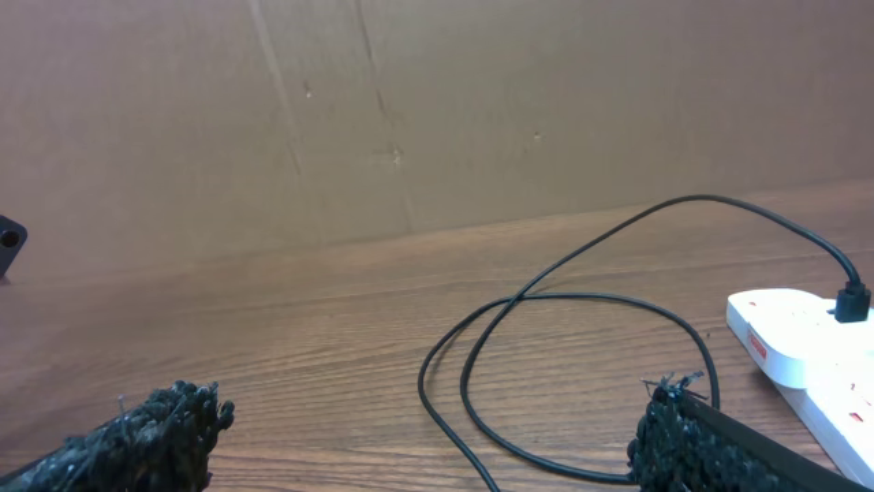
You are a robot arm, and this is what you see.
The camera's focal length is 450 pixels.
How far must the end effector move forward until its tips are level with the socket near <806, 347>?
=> 13.7 centimetres
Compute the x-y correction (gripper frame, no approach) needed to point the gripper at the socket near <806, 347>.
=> 21.6 centimetres to the right, 9.0 centimetres down
